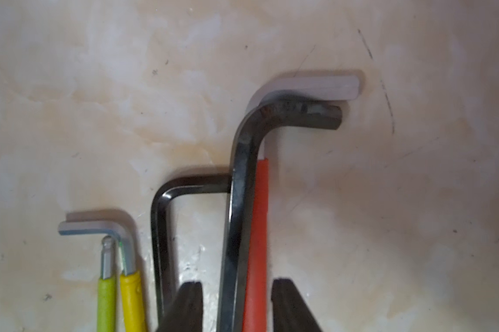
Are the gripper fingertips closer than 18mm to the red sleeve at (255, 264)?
no
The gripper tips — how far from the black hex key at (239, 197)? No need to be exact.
0.04m
